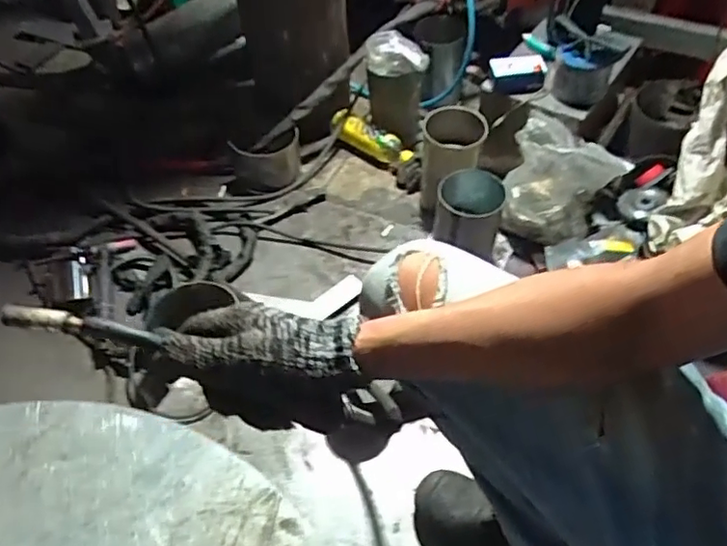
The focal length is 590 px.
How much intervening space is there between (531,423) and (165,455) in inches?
12.80

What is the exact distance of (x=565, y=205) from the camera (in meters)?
1.049

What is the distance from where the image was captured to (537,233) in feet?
3.581

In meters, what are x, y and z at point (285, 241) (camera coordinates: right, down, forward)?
(-0.154, -0.062, 1.164)

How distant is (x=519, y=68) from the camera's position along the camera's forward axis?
1.040m

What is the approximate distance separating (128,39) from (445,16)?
0.740 m

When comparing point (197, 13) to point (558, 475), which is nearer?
point (558, 475)

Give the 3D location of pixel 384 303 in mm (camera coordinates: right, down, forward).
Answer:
(20, 29, 553)

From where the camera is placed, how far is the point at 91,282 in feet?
3.694

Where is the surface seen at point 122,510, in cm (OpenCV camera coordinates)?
(-11.4, 11.3, 27.9)

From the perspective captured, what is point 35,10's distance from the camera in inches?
66.83

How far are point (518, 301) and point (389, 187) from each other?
779mm

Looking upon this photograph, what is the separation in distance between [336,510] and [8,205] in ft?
3.199

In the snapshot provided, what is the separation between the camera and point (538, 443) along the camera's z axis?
1.683ft

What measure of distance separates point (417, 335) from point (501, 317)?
0.234ft

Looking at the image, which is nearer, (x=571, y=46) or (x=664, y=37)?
(x=571, y=46)

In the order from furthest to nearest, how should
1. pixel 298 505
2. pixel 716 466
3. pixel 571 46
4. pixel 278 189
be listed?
pixel 278 189, pixel 571 46, pixel 298 505, pixel 716 466

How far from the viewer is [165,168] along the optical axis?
1256 mm

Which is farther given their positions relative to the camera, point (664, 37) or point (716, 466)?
point (664, 37)

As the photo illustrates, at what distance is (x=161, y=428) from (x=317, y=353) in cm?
17.3

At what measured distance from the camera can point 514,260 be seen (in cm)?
110.0

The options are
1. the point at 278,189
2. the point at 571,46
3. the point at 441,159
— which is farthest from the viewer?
the point at 278,189

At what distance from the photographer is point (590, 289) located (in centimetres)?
47.0
